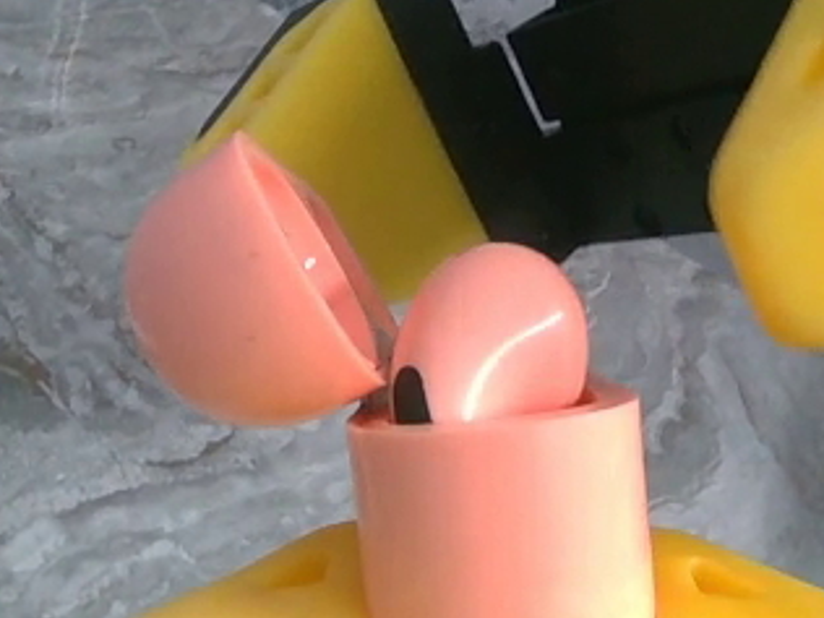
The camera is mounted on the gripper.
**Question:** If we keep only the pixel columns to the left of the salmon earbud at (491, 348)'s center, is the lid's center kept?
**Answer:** yes

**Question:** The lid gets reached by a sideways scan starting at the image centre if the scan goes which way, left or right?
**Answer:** left

